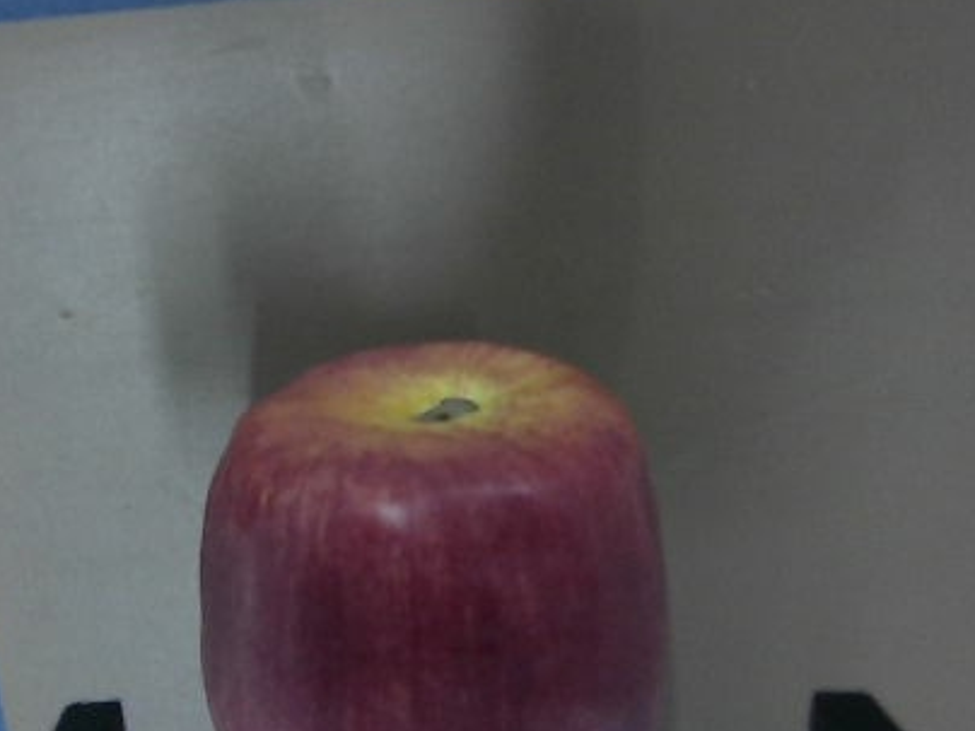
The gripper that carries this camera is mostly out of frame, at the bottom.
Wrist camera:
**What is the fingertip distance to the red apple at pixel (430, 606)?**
26 mm

